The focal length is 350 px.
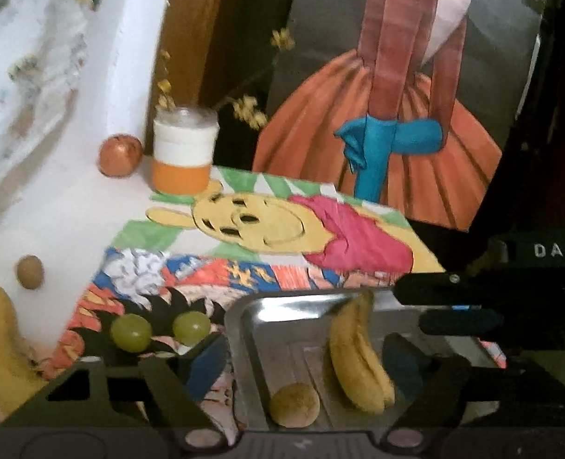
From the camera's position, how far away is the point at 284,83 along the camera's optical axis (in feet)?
2.182

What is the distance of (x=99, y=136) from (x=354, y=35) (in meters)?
0.516

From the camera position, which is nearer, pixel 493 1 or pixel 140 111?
pixel 140 111

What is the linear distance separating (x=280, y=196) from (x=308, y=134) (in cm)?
28.9

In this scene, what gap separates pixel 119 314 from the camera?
227 mm

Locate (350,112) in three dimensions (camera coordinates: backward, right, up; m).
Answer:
(-0.695, 0.142, 0.251)

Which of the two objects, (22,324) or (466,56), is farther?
(466,56)

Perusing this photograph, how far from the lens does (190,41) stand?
431 mm

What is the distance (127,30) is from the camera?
0.416 meters

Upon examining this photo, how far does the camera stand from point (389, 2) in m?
0.580

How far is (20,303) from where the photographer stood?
8.05 inches

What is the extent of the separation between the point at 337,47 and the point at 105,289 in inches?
24.48

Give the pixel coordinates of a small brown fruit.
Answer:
[294, 404]

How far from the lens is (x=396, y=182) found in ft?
2.519

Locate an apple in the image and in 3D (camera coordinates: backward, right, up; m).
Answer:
(118,155), at (-0.422, -0.221, 0.102)

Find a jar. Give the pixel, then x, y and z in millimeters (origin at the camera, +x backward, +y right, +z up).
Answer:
(182, 151), at (-397, -120, 95)

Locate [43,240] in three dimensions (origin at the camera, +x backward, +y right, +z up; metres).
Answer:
(-0.278, -0.233, -0.006)

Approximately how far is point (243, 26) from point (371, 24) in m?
0.260

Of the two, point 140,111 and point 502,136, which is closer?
point 140,111

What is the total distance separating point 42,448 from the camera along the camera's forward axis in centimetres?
4.4
